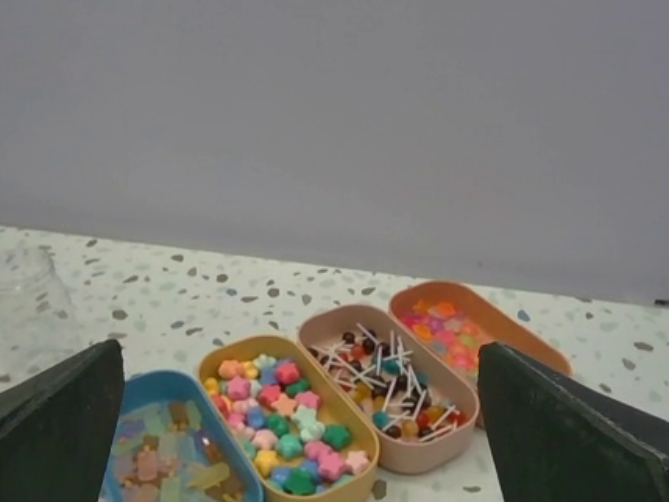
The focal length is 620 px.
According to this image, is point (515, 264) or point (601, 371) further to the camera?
point (515, 264)

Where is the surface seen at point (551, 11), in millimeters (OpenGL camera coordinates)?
(209, 231, -614)

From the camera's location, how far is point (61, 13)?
0.706m

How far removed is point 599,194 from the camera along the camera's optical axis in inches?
27.43

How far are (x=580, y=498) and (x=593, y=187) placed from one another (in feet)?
2.153

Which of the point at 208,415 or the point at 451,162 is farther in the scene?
the point at 451,162

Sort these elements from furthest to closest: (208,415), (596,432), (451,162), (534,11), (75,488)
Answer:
(451,162)
(534,11)
(208,415)
(75,488)
(596,432)

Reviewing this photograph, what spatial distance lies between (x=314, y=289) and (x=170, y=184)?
9.43 inches

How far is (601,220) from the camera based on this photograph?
2.333 feet

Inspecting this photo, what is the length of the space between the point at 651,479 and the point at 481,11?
0.617 meters

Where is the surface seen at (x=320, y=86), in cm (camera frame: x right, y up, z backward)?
(-1.7, 18.2, -69.4)

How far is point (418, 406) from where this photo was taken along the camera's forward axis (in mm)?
547

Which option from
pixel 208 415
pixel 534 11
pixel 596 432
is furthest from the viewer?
pixel 534 11

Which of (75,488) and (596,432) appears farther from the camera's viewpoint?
(75,488)

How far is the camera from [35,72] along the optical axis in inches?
29.55

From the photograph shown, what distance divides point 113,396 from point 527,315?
61.7 cm

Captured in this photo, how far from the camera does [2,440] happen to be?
0.087 meters

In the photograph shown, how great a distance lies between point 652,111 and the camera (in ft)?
2.107

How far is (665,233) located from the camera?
70.5cm

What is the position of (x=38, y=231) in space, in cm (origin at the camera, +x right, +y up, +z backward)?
(-41.3, 2.7, -83.5)

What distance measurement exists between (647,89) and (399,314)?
0.334 meters

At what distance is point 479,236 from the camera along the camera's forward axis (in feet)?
2.462

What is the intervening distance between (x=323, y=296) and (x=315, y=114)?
21.0cm
